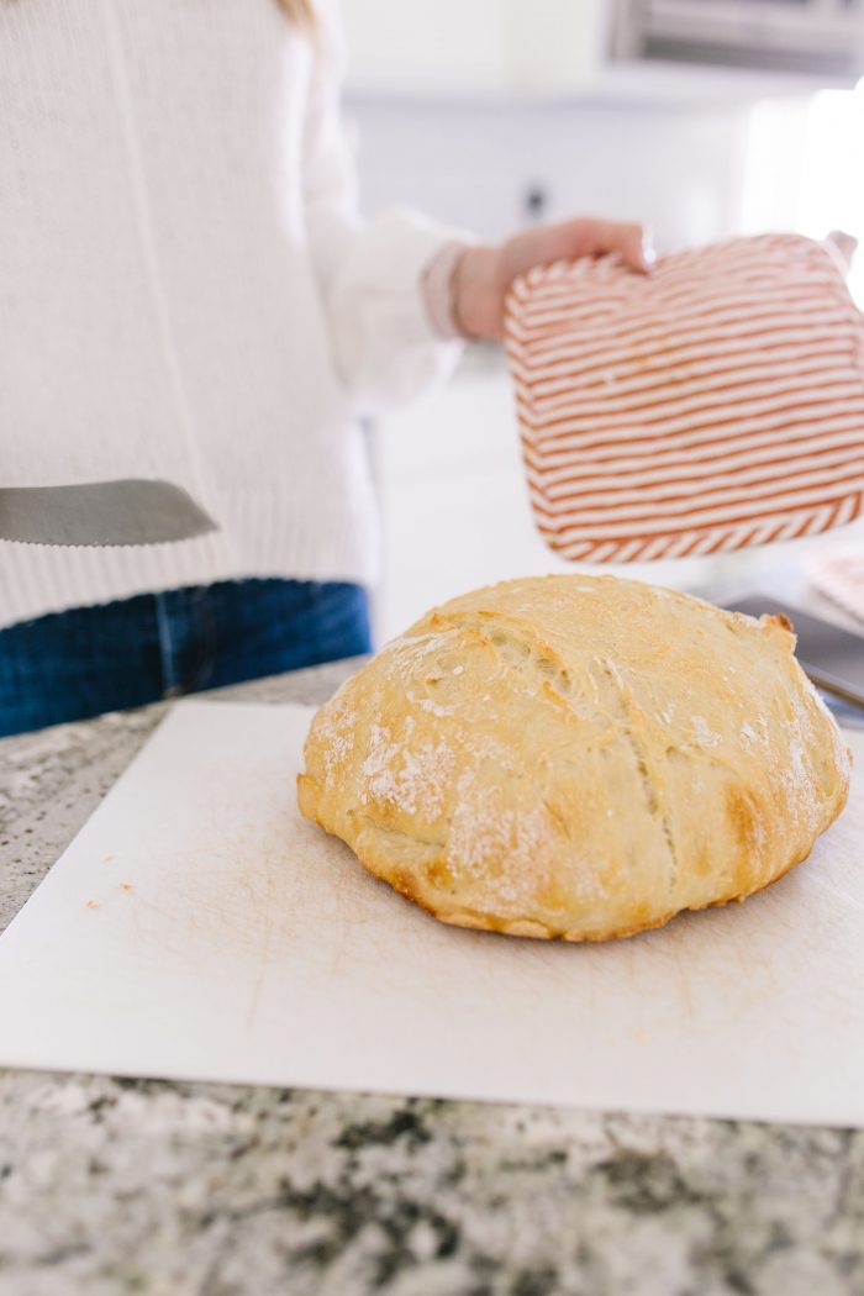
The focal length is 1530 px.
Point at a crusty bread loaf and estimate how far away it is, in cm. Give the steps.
Position in the image: (578, 758)
Edges: (306, 767), (846, 751)
Apparent span = sqrt((846 - 306)^2 + (767 - 751)^2) = 540 px
Real span ≈ 22.0 cm
Distance from the camera = focal length * real span / apparent span = 1530 * 22.0 / 540 = 62.3 cm
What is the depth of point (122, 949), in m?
0.60
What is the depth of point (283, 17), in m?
0.82
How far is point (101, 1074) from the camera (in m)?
0.55
